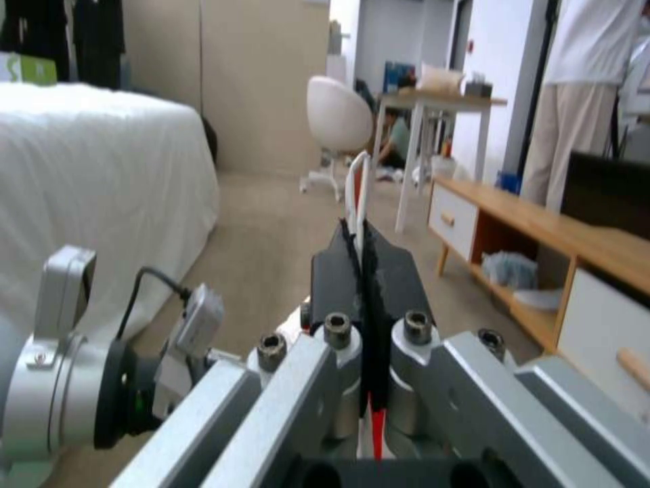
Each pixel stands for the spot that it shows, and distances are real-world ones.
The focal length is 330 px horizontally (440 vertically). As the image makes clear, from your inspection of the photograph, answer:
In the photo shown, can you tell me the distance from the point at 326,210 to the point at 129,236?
5.540 ft

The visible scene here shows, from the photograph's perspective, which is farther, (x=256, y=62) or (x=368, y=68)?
(x=368, y=68)

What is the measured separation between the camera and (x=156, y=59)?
313.5 cm

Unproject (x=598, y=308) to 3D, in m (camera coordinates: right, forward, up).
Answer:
(0.680, 0.809, -0.126)

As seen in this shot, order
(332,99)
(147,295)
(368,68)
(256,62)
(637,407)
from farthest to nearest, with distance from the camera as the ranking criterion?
(368,68) → (256,62) → (332,99) → (147,295) → (637,407)

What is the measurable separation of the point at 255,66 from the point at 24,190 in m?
2.845

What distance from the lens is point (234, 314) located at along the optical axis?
47.82 inches

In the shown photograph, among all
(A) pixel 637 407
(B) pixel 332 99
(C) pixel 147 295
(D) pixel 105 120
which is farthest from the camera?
(B) pixel 332 99

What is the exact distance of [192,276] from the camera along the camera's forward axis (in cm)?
141.9

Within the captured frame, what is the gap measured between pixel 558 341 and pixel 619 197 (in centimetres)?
49.4

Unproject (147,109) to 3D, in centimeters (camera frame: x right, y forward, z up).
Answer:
(-65.5, 121.3, 36.5)

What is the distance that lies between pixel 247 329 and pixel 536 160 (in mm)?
1733

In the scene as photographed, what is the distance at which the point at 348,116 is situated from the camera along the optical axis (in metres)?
2.788

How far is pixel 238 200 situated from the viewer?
2525 millimetres

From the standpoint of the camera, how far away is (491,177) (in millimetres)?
3355

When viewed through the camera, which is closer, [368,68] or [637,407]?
[637,407]

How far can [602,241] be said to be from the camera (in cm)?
94.8

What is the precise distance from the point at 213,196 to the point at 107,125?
92.5 centimetres

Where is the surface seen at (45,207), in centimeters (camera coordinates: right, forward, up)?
(-59.5, 70.0, 5.4)

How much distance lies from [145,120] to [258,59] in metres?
2.304

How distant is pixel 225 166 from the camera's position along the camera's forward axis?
339.4 cm

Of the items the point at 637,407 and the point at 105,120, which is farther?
the point at 105,120

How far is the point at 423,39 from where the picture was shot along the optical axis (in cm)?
538.0
